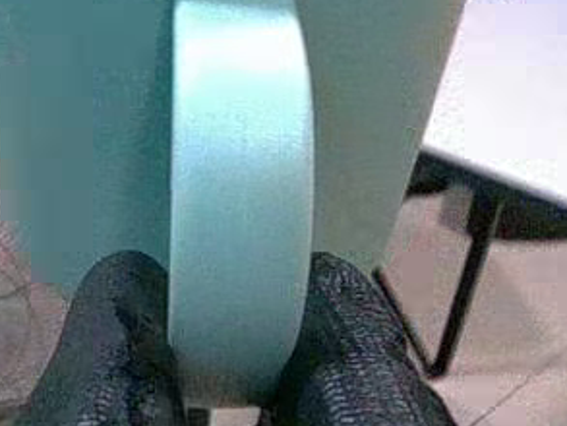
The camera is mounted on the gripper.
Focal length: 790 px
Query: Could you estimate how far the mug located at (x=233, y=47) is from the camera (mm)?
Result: 73
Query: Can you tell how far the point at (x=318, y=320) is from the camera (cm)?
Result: 8
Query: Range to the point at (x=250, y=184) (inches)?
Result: 3
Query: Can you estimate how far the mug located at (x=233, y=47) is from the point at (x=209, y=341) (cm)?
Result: 3
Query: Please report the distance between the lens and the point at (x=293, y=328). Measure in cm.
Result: 7
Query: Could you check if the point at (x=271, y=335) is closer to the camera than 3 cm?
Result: no
